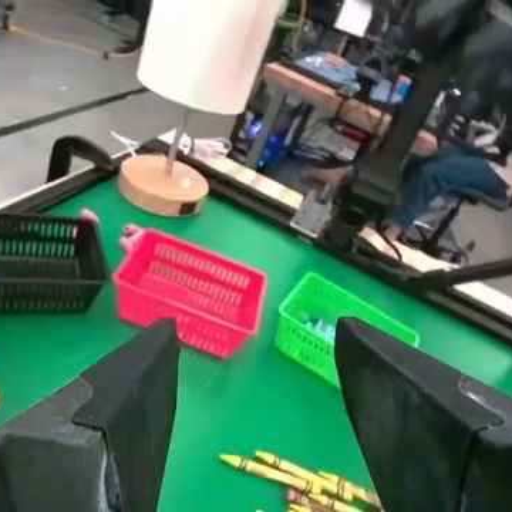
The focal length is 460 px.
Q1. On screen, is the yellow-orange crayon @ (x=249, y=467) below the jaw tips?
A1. yes

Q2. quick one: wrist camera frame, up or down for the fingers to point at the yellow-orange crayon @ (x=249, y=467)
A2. down

